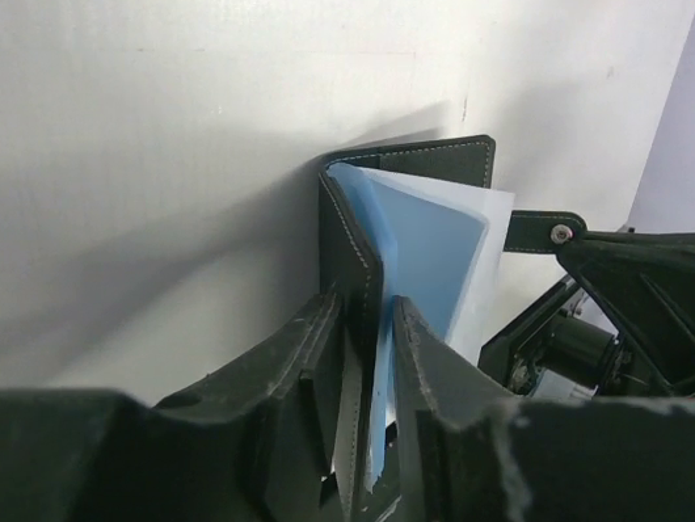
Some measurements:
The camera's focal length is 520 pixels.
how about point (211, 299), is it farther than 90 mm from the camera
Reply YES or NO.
YES.

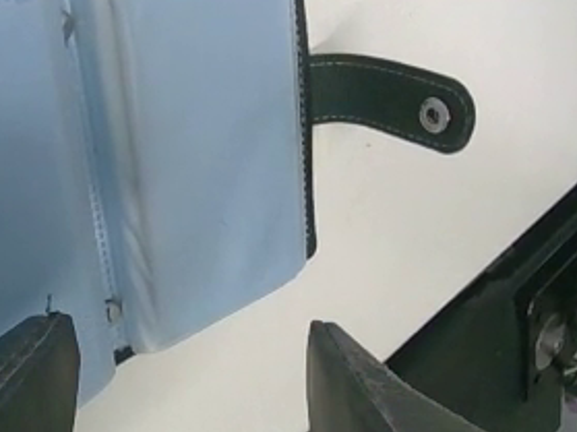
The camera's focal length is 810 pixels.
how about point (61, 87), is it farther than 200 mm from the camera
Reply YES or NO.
NO.

